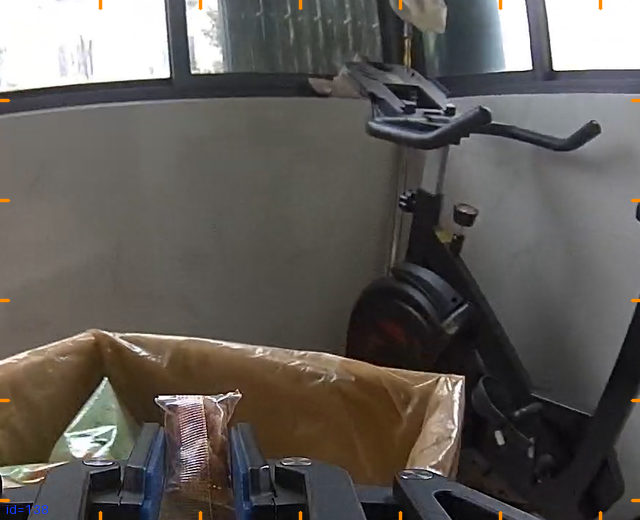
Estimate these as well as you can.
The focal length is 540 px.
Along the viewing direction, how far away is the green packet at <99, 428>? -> Approx. 0.35 m
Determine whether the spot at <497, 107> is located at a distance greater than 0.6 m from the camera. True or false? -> True
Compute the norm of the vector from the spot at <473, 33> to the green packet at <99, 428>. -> Approx. 1.64 m
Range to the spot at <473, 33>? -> Approx. 1.61 m
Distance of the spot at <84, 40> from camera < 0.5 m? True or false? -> False
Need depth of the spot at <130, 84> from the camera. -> Approx. 1.38 m
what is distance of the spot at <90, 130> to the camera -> Approx. 1.17 m
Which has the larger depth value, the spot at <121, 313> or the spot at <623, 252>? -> The spot at <121, 313>
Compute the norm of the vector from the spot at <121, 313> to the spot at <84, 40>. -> Approx. 0.76 m
